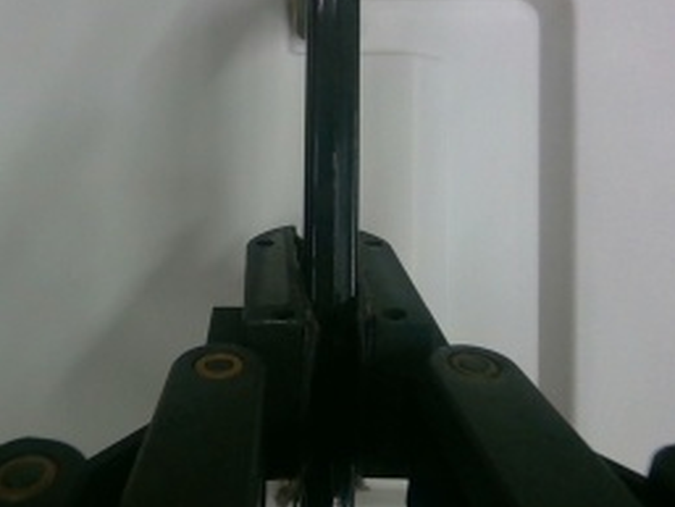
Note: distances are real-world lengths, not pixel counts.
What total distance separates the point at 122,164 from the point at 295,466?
0.476 feet

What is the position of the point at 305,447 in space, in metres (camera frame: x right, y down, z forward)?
(-0.005, 0.028, 0.082)

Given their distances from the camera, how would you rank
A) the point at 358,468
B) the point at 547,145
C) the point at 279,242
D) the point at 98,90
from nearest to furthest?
the point at 358,468 < the point at 279,242 < the point at 98,90 < the point at 547,145

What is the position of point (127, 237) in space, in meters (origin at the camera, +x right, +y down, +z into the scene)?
(-0.074, -0.006, 0.192)

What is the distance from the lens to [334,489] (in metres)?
0.09

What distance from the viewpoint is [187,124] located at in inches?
7.67

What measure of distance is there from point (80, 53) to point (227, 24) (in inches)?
2.07

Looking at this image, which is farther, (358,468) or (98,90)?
(98,90)

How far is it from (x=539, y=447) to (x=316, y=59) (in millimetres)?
62

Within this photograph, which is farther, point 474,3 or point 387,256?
point 474,3

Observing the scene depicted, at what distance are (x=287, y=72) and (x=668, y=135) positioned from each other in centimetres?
13.2

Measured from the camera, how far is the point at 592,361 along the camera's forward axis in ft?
0.68

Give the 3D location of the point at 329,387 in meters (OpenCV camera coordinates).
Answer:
(-0.002, 0.021, 0.088)

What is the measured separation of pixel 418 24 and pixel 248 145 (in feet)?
0.24

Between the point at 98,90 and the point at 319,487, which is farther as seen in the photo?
the point at 98,90

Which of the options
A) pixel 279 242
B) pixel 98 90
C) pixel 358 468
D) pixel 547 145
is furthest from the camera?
pixel 547 145

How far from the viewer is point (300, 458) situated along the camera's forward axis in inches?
3.18

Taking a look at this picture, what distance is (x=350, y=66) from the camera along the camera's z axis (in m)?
0.09

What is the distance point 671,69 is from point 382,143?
100 mm

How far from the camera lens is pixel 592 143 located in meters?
0.21

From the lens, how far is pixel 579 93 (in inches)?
8.19

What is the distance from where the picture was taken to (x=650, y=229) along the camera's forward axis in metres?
0.21

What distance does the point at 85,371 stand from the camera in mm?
188
